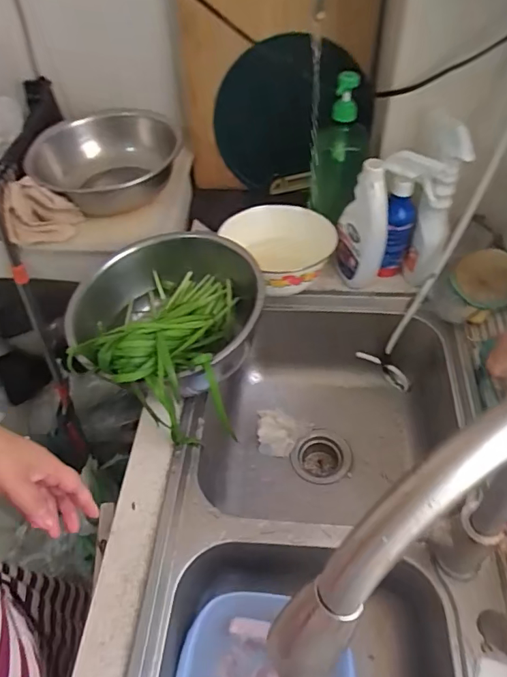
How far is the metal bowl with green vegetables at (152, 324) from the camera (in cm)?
72.1
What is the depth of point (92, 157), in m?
0.860
